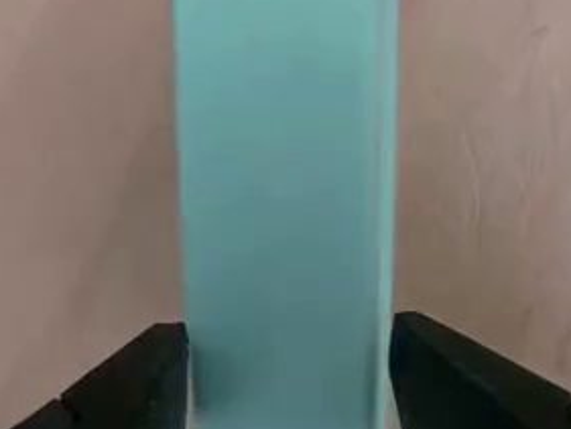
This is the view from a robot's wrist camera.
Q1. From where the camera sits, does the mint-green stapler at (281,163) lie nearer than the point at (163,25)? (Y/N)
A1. Y.

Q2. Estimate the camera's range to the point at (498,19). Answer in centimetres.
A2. 13.2

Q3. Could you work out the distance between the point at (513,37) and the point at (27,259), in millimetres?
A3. 113

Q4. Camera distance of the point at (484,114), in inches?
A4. 5.2

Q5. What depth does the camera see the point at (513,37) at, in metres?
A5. 0.132

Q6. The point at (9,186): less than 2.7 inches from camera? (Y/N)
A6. N.

